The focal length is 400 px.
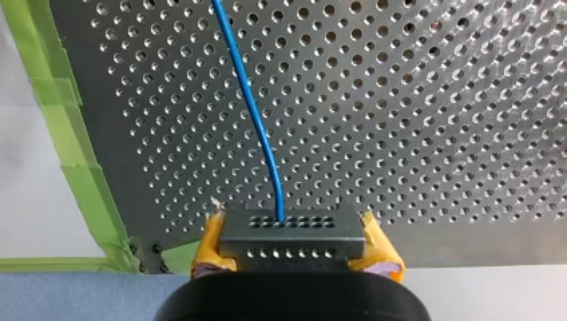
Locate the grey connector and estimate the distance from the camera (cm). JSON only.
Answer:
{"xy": [290, 233], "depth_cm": 11.6}

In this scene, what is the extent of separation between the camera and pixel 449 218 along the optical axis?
1.340 ft

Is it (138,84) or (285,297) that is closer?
(285,297)

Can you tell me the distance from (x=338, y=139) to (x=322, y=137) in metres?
0.015

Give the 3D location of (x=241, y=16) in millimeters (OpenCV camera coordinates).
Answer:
(-35, -123, 319)

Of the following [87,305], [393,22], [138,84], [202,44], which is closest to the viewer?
[393,22]

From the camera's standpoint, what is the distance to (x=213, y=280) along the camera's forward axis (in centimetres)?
8.1

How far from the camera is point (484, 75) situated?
1.081ft

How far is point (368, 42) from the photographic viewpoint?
322 millimetres

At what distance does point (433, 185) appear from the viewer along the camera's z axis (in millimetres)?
392

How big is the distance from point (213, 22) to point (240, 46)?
28 mm

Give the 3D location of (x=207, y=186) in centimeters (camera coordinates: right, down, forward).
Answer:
(-7.9, 1.5, 41.2)

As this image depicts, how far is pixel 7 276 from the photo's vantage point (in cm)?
52.9

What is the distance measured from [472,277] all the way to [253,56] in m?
0.341

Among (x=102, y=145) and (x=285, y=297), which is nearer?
(x=285, y=297)

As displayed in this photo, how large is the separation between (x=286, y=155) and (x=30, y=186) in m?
0.283

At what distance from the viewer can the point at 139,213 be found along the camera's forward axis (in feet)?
1.442

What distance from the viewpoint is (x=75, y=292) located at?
20.96 inches
